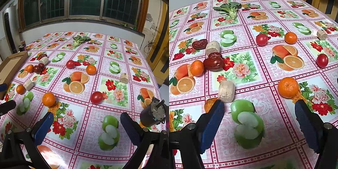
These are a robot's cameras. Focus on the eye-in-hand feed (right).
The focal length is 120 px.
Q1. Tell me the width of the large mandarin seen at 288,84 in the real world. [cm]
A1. 3.7 cm

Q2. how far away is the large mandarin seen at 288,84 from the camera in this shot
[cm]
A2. 19.9 cm

